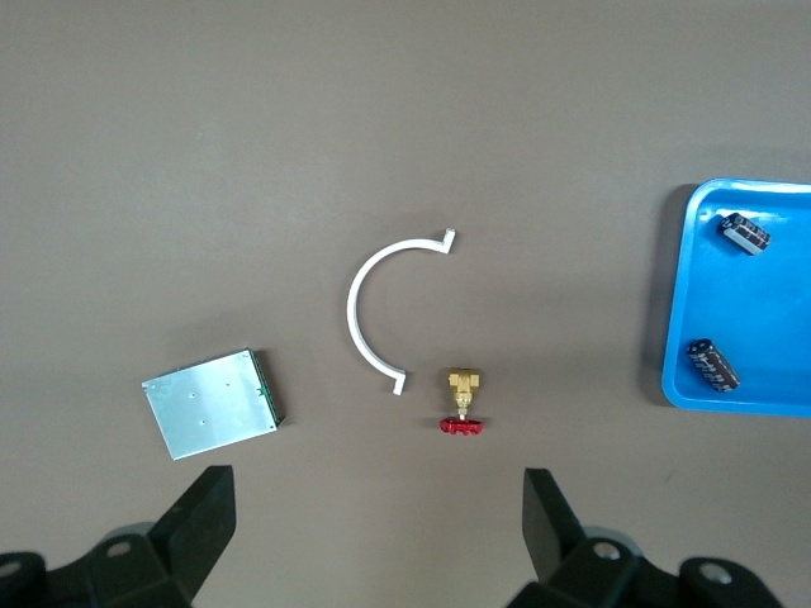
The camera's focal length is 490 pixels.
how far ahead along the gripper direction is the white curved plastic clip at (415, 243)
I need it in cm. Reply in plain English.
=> Moving straight along its axis, the tool tip reaches the level of the white curved plastic clip at (415, 243) after 39.3 cm.
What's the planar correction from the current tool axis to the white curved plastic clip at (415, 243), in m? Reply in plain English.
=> The in-plane displacement from the gripper axis to the white curved plastic clip at (415, 243) amounts to 0.016 m to the right and 0.101 m up.
